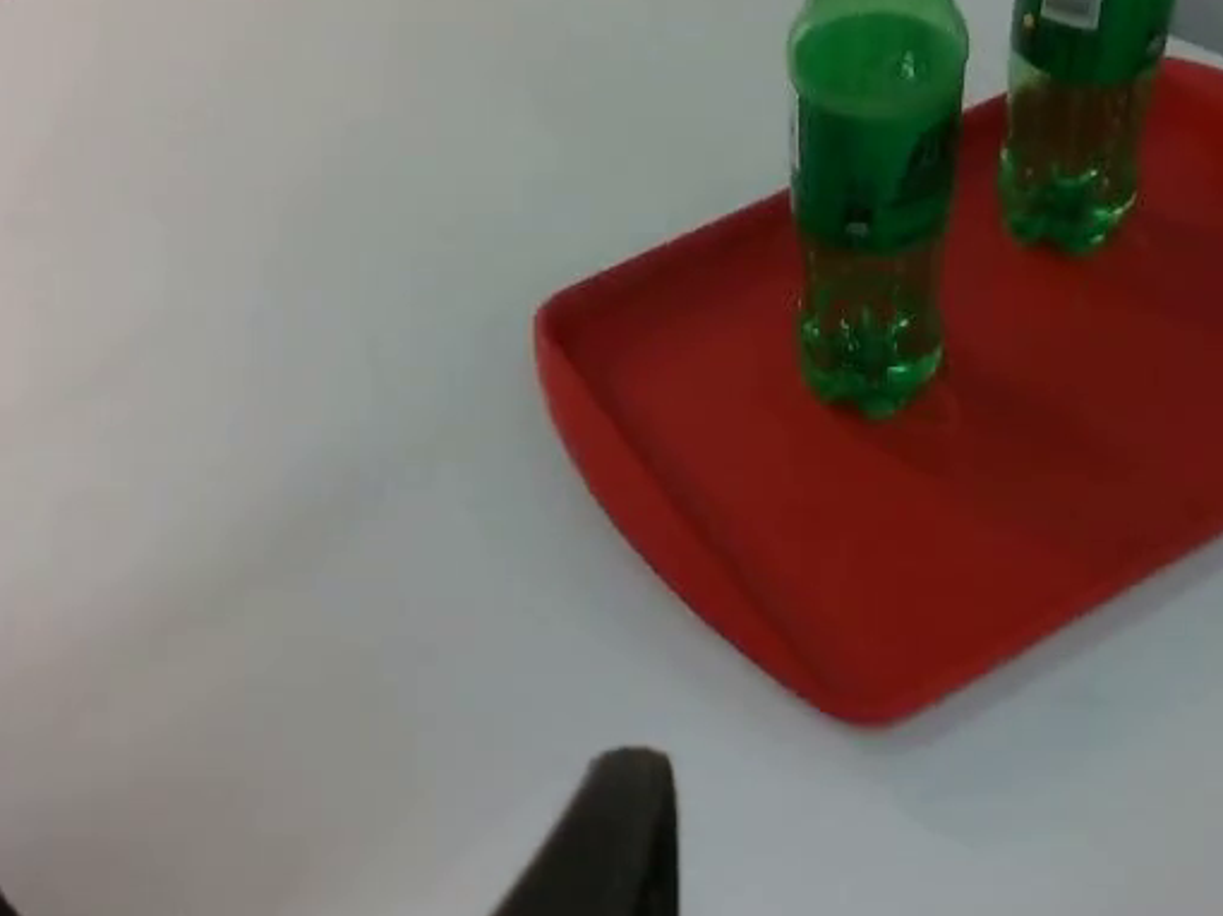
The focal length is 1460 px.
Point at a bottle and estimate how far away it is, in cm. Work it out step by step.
Position in the image: (878, 34)
Opposite edges: (794, 123), (958, 123)
Size in pixels = 958 - 794 = 164 px
Actual size ≈ 5.6 cm
Depth = focal length × actual size / size in pixels = 1460 × 5.6 / 164 = 49.9 cm
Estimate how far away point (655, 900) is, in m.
0.091
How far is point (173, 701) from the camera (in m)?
0.538
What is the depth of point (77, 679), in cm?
54.6
